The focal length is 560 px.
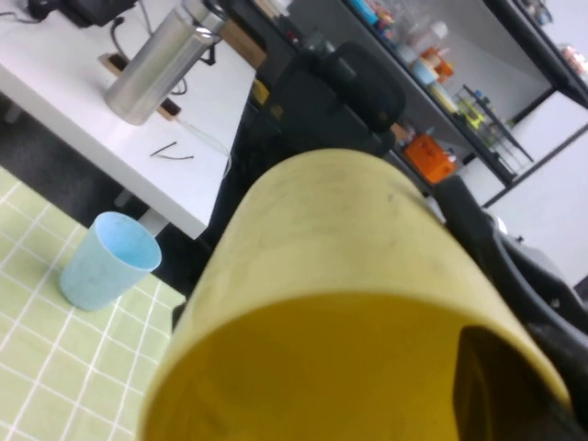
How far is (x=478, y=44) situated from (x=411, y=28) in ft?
1.212

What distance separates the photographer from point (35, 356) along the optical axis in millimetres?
649

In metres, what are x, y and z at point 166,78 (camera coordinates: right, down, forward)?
(-0.248, -0.287, 1.083)

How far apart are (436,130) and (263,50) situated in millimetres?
1070

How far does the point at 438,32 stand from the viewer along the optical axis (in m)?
2.932

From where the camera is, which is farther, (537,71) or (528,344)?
(537,71)

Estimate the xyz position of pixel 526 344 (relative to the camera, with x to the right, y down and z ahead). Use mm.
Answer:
(40, 20, 96)

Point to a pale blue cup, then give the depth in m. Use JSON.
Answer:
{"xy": [106, 262], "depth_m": 0.709}

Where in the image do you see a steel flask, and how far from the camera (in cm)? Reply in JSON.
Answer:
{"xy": [161, 60], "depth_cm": 105.8}

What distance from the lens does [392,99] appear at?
6.915 feet

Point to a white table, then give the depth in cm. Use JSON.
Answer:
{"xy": [84, 110], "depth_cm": 103.7}

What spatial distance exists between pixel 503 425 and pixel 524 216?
3466 mm

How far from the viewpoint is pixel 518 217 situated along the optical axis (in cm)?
328.4

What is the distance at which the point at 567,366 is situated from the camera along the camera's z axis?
0.319ft

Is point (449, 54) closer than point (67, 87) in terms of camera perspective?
No

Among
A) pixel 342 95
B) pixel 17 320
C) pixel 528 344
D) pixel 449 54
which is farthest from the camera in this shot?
pixel 449 54

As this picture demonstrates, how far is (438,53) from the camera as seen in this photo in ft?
9.828

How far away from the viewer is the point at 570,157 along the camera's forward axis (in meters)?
3.195

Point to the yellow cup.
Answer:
(340, 277)

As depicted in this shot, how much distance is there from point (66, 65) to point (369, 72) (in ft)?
4.079

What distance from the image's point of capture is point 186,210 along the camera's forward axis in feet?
3.446
